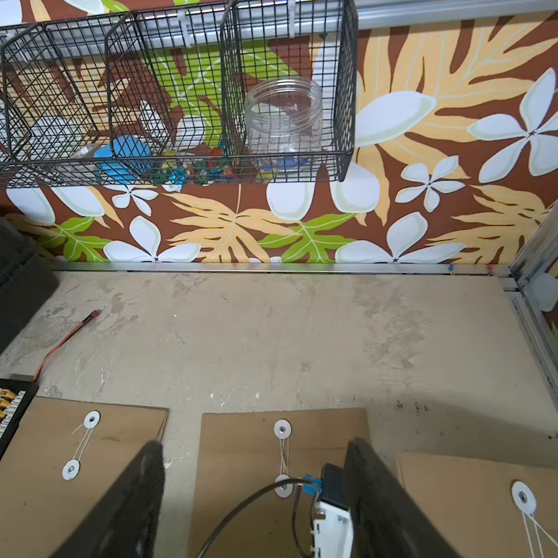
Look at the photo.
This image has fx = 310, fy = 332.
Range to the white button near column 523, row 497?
It's roughly 28.5 centimeters from the lens.
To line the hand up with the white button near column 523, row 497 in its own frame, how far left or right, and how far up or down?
It's 24.7 centimeters right and 20.7 centimeters down in the gripper's frame.
